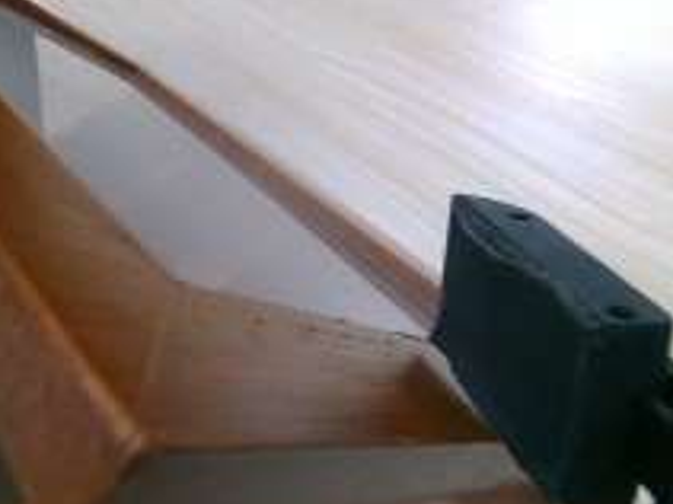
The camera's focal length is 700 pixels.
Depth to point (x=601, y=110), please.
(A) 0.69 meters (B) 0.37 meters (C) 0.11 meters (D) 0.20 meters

(B) 0.37 meters

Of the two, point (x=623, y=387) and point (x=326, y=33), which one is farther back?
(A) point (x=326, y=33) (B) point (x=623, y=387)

(A) point (x=326, y=33)

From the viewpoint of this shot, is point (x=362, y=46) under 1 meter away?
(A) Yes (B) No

(A) Yes

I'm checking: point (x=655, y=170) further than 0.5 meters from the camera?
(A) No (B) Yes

(A) No

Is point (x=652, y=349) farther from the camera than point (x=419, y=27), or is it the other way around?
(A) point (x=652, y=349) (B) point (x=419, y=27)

(B) point (x=419, y=27)

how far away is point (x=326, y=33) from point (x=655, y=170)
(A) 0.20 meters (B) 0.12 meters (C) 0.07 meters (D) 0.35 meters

(A) 0.20 meters

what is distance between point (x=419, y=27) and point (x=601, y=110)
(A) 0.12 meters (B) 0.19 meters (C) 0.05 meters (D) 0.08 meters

(A) 0.12 meters

